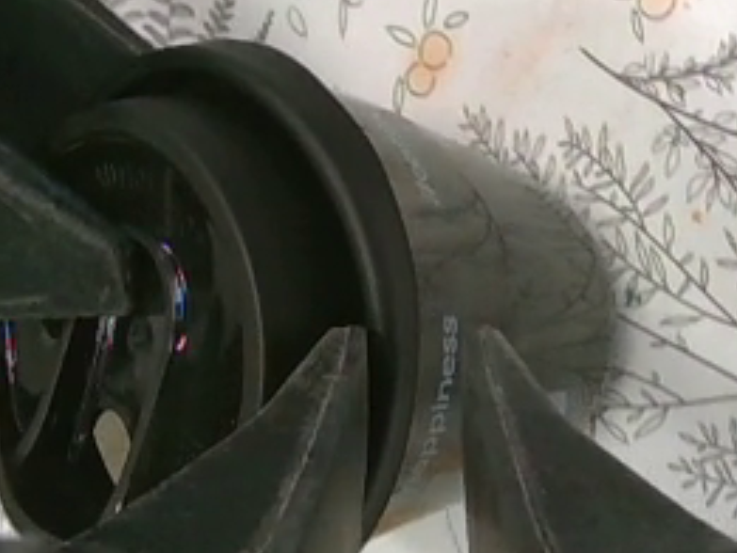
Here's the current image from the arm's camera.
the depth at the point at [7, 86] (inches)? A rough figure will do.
It's about 8 in away.
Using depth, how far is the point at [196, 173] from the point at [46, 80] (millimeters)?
The distance is about 67 mm.
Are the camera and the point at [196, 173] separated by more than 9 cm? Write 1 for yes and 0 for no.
1
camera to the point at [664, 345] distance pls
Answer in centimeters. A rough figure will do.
It's roughly 23 cm from the lens.
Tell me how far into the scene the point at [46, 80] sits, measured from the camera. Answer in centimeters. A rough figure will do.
21 cm or so.
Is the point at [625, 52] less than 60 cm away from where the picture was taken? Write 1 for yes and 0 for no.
1
